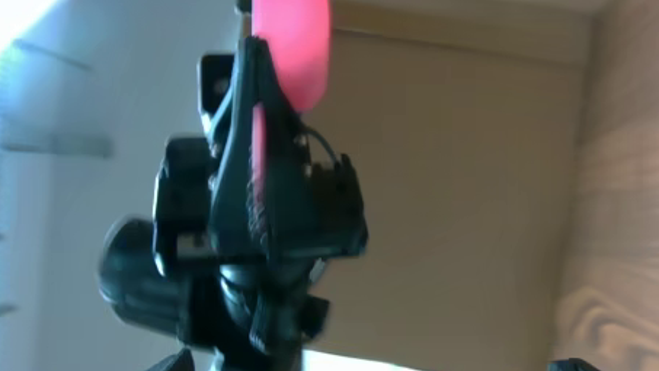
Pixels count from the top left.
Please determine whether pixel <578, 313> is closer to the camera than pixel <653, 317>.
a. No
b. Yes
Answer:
a
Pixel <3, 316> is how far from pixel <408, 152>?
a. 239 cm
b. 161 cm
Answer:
a
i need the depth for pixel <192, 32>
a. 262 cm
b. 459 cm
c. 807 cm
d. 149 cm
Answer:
a
